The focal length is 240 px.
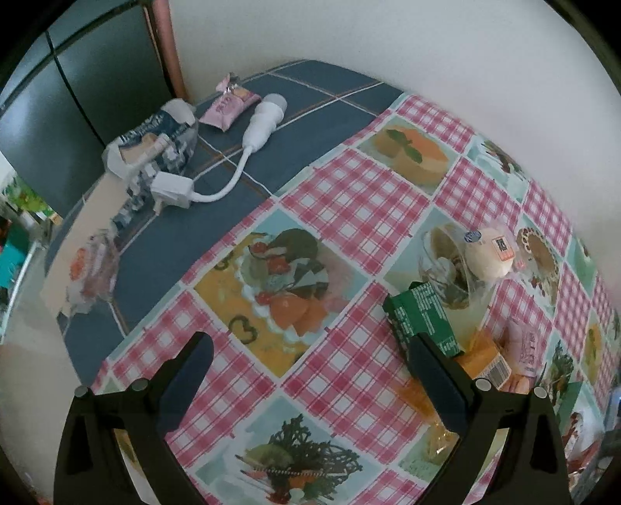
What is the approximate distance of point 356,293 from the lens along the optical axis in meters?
0.204

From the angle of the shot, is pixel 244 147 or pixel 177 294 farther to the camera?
pixel 244 147

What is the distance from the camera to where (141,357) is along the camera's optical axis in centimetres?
17.4

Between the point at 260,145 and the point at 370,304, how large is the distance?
0.223m

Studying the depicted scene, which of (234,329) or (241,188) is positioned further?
(241,188)

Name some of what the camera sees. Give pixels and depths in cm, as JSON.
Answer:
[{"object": "green box", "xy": [420, 317], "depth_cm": 17.0}, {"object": "pink sachet", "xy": [229, 106], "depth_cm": 27.4}, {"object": "crumpled blue bag", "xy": [155, 140], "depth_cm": 24.3}]

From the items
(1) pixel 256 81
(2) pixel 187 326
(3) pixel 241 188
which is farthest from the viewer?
(1) pixel 256 81

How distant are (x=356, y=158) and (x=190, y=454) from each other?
1.180 ft

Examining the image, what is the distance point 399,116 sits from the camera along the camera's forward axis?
0.296 m

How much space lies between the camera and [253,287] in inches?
8.07

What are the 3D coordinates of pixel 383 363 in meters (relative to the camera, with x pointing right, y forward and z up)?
(0.062, 0.181, -0.080)

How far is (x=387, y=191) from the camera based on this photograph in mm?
248

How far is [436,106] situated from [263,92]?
0.302 meters

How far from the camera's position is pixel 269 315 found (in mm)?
196

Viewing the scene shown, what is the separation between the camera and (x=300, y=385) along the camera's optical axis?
0.571 ft

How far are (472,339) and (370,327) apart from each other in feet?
0.361

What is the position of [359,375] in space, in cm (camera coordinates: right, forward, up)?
(4.0, 17.7, -8.8)

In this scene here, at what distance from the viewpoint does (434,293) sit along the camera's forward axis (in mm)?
177
